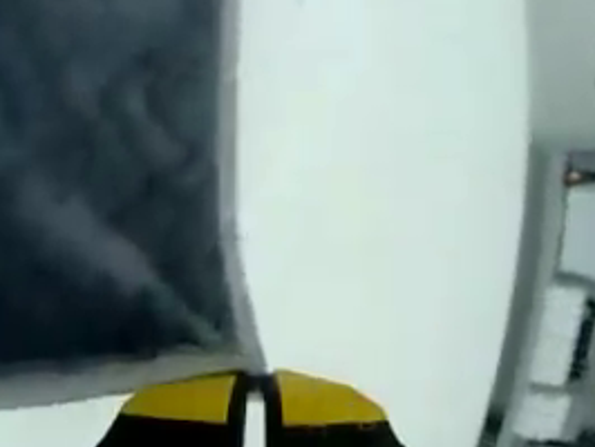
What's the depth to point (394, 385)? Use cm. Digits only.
36.2
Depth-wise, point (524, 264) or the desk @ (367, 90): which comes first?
desk @ (367, 90)
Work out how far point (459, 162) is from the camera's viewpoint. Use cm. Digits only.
40.9
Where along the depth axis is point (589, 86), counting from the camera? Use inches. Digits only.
77.5
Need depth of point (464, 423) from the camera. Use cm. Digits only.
62.9
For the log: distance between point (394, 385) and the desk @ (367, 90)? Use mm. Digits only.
232
